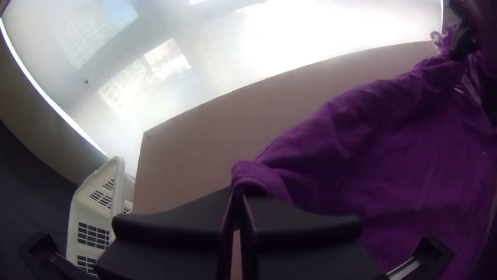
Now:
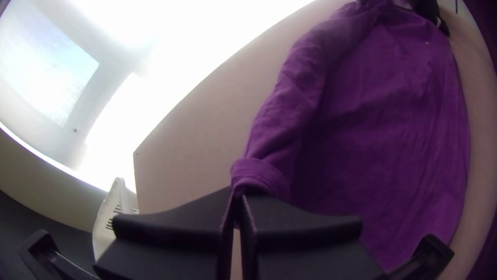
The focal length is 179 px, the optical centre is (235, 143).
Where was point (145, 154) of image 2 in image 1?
[156, 140]
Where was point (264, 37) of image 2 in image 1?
[341, 63]
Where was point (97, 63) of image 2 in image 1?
[136, 15]
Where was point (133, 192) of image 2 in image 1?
[132, 181]
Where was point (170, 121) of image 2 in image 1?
[200, 116]
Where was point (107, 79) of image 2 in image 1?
[141, 36]
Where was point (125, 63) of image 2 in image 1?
[169, 25]
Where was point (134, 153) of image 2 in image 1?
[145, 135]
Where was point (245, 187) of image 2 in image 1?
on the gripper
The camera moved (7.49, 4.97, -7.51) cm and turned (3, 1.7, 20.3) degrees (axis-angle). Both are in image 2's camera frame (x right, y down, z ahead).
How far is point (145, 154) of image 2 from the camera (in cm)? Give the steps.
Match in image 1: (156, 140)
Lens distortion: too large to triangulate
Depth by eye ≈ 43.5 cm
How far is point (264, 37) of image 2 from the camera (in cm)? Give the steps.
Match in image 1: (341, 63)
Lens distortion: too large to triangulate
Depth by eye ≈ 40.9 cm
